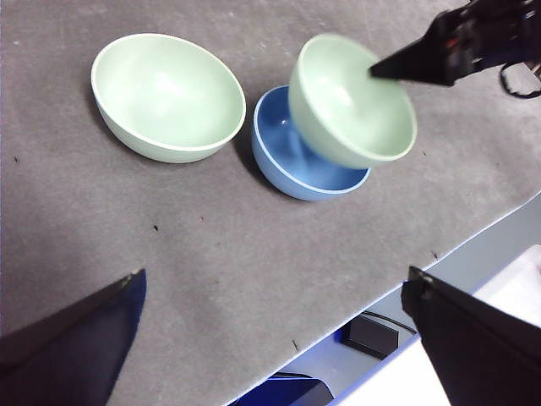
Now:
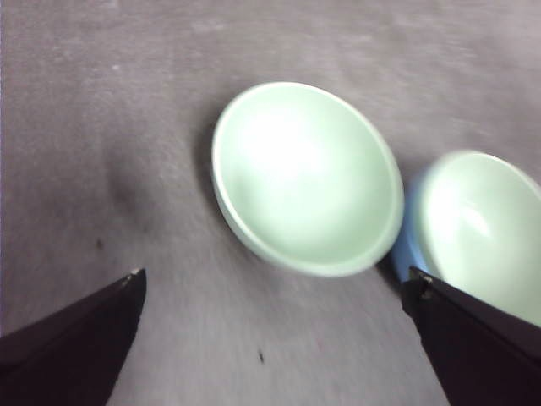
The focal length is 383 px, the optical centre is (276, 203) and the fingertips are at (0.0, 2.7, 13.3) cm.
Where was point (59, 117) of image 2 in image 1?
out of view
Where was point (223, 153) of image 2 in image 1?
[100, 87]
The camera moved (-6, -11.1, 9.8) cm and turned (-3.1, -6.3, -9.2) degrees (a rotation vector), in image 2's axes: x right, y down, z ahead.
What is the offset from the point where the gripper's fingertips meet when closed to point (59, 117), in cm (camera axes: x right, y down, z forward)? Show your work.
Match in image 1: out of view, so can't triangulate
Depth ≈ 26.2 cm
Right of the camera ≈ -14.7 cm
Down from the camera ≈ -5.8 cm
From the fingertips = (right, down, depth) - fingertips = (-14.7, -5.8, 26.2) - (0.0, 2.7, 13.3) = (-14.7, -8.5, 12.9) cm
Between the fingers? no
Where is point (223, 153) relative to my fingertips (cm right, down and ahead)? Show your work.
Match in image 1: (100, 87)
Lens distortion: small
Corrected for the turn = (100, 87) rotated by (3.1, 6.3, 9.2) degrees = (167, 46)
Parallax in y = 46 - 153 = -107 px
Pixels from centre = 46 - 203 = -157 px
Depth = (focal length × move down - pixels from centre × move ahead) / parallax = (383 × (-11.1) - (-157) × 9.8) / (-107) = (-4251.3 - (-1538.6)) / (-107) = -2712.7 / (-107) = 25.4 cm
Right of the camera = (x - centre x) × depth / focal length = (223 - 276) × 25.4 / 383 = -3.5 cm
Down from the camera = (y - centre y) × depth / focal length = (153 - 203) × 25.4 / 383 = -3.3 cm
From the fingertips = (right, down, depth) - fingertips = (-3.5, -3.3, 25.4) - (0.0, 2.7, 13.3) = (-3.5, -6.0, 12.1) cm
Between the fingers? no
